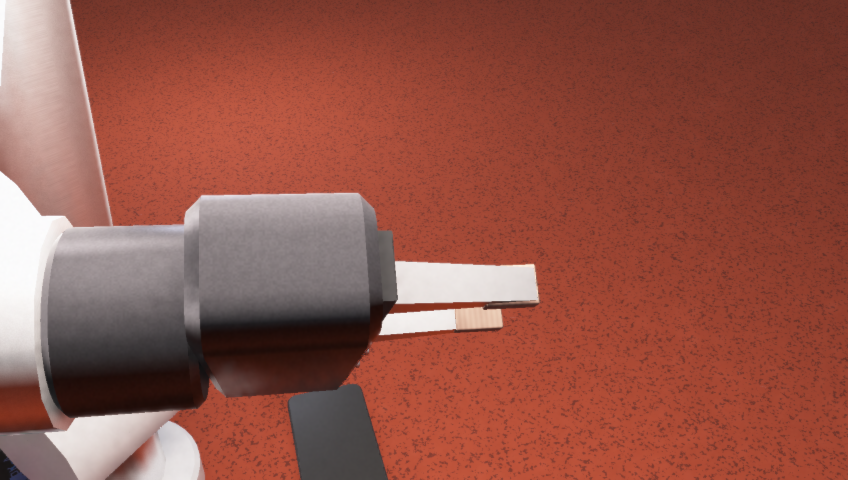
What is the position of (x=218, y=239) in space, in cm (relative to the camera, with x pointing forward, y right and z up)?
(22.7, -6.2, 0.0)

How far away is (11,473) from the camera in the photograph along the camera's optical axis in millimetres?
657

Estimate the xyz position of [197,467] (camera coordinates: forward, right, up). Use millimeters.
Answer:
(664, -199, -200)

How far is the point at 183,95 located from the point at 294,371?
121.0cm

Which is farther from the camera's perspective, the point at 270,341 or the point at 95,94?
the point at 95,94

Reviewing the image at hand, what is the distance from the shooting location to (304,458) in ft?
2.302

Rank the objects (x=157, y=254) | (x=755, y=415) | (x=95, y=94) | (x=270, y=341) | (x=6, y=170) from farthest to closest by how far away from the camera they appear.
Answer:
1. (x=95, y=94)
2. (x=755, y=415)
3. (x=6, y=170)
4. (x=157, y=254)
5. (x=270, y=341)

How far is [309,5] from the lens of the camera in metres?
1.796

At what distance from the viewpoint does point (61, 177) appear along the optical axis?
439 mm

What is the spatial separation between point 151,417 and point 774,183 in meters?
0.932

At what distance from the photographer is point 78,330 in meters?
0.252

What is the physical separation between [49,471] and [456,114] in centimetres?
90.9

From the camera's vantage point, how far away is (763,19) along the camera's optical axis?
5.604ft

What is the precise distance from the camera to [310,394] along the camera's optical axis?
76.7 centimetres

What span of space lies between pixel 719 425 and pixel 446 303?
567 mm

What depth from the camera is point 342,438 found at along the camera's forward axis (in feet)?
2.364

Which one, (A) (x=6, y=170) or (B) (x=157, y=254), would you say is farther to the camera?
(A) (x=6, y=170)

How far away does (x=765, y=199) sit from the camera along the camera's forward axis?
1084 mm

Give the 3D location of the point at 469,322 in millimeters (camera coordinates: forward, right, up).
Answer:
(336, 20, -37)

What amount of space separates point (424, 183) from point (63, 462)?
0.683 m

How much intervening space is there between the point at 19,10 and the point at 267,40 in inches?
50.31

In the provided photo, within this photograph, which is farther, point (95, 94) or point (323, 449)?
point (95, 94)

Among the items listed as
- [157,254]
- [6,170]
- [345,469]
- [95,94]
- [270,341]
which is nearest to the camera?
[270,341]
